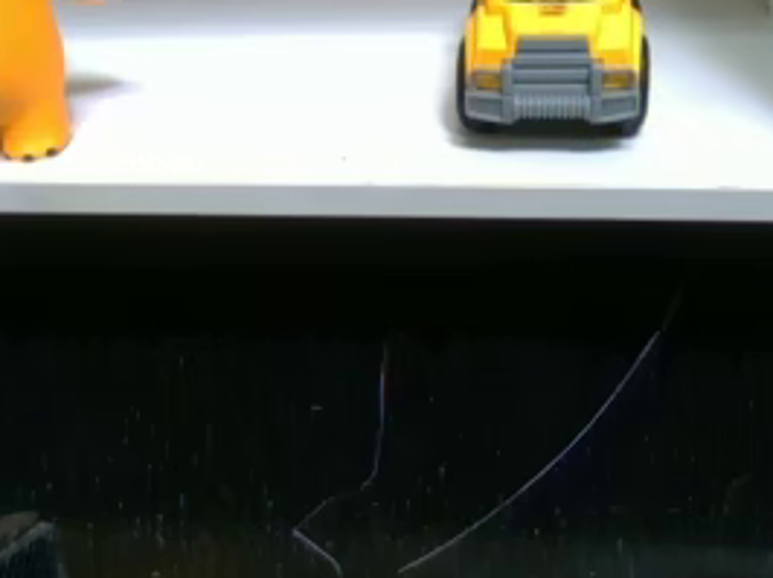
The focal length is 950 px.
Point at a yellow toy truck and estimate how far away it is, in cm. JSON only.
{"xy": [553, 21], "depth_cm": 29.7}
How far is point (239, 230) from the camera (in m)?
0.47
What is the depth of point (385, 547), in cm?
29.8
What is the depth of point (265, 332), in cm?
39.9
